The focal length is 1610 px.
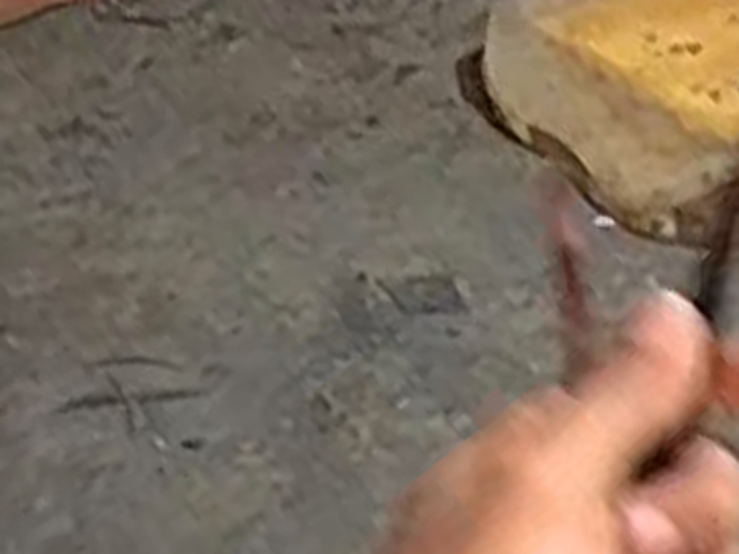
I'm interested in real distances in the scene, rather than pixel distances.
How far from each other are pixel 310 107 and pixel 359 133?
0.212 ft

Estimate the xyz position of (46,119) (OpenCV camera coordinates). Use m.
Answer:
(-0.291, -0.142, 1.452)

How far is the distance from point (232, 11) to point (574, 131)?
1.458 ft

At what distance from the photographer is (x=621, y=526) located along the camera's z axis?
339 mm

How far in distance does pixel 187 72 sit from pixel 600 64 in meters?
0.403

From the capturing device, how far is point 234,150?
4.729 feet

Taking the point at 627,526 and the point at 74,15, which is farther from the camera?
the point at 74,15

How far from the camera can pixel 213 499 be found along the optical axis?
3.529 ft

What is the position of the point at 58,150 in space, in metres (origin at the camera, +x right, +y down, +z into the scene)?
(-0.274, -0.112, 1.419)

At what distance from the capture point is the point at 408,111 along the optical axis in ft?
5.131

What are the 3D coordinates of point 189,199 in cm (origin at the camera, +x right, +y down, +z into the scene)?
(-15.4, -6.7, 138.0)

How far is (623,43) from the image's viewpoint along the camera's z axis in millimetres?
1531

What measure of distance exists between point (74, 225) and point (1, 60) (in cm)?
27.2

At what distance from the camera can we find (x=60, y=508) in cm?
106.2

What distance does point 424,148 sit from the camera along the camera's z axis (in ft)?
4.887

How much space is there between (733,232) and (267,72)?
1.666 feet

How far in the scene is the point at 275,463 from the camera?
1113 millimetres

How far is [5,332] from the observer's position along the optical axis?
1.221 meters

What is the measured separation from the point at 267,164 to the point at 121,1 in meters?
0.310
